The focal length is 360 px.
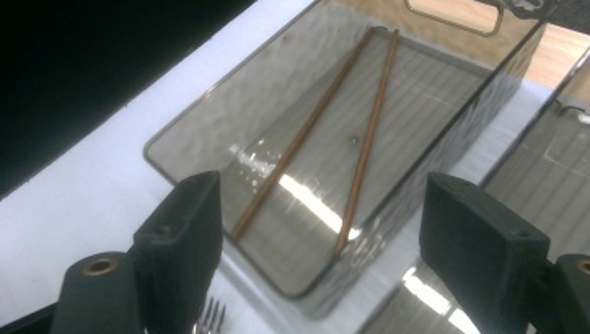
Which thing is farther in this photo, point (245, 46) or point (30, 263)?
point (245, 46)

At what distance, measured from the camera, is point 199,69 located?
0.40m

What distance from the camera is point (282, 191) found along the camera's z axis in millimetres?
288

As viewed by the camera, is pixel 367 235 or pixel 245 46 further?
pixel 245 46

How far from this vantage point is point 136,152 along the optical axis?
34.8 cm

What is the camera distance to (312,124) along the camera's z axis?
0.32 metres

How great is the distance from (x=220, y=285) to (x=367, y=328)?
4.26 inches

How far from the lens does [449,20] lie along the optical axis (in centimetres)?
30.5

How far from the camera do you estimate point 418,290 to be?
229 millimetres

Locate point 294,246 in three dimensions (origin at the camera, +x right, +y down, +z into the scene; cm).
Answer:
(-0.1, 5.9, 26.2)

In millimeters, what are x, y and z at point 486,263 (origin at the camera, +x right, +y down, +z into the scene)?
(39, 20, 73)

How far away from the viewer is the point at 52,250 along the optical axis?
12.07 inches

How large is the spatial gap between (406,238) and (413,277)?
0.03 metres

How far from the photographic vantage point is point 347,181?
0.918 feet

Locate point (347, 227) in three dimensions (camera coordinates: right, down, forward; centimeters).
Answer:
(3.9, 4.4, 25.8)

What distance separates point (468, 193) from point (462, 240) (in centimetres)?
1.2

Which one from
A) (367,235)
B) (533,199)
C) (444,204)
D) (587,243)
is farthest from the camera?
(533,199)

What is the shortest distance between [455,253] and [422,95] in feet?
0.82

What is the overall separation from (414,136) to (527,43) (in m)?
0.10

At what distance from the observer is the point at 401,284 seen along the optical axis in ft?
0.76

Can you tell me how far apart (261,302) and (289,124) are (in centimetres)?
15.5

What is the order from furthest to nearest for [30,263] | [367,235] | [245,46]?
[245,46] → [30,263] → [367,235]

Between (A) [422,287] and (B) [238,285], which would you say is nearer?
(A) [422,287]
